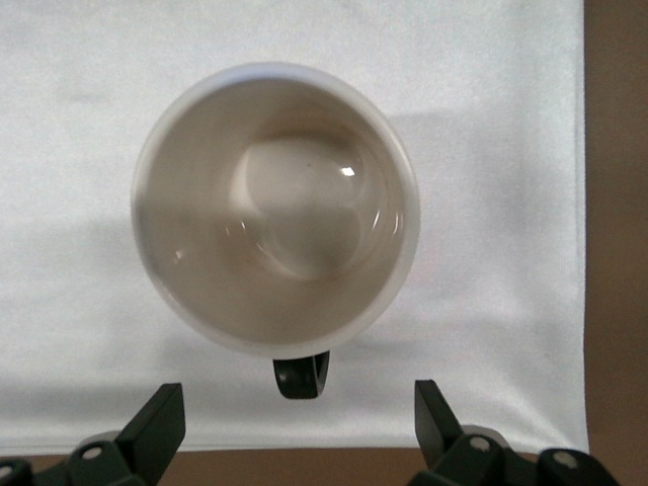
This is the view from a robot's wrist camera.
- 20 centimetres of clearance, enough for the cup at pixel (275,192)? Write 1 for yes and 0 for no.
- 1
